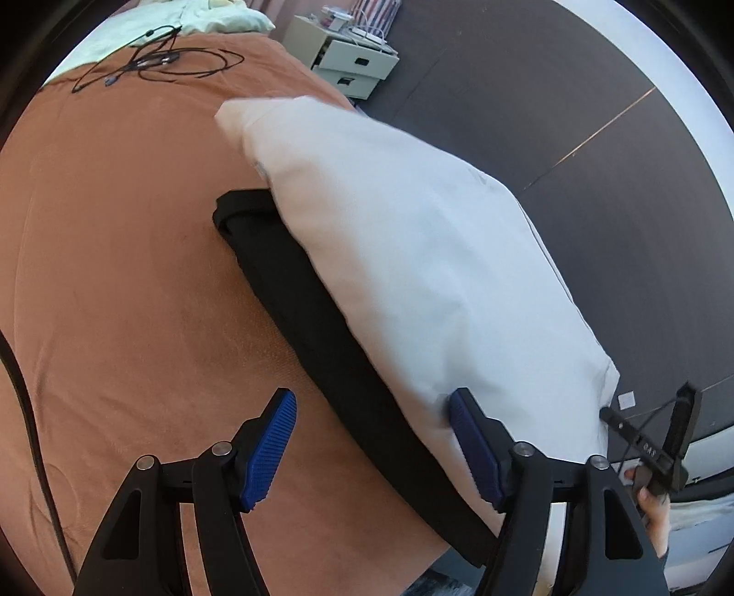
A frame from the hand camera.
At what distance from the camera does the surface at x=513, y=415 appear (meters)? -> Roughly 0.131 m from the viewpoint.
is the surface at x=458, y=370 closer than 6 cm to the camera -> nope
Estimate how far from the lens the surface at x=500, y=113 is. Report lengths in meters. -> Maybe 0.759 m.
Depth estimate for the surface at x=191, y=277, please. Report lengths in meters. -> I'd say 0.181 m.
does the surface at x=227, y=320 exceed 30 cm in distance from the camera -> nope
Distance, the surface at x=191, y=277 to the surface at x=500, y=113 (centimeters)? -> roughly 110.5 cm
